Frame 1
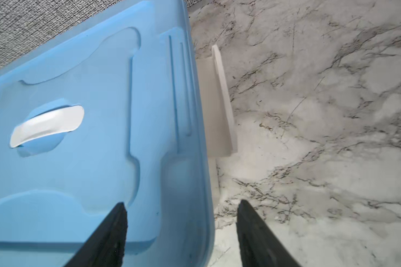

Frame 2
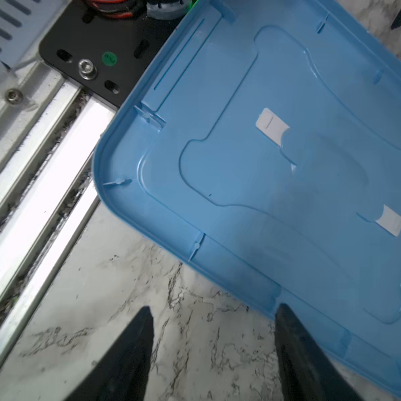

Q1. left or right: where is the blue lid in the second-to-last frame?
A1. Left

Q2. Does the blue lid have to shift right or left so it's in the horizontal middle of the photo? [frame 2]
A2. Left

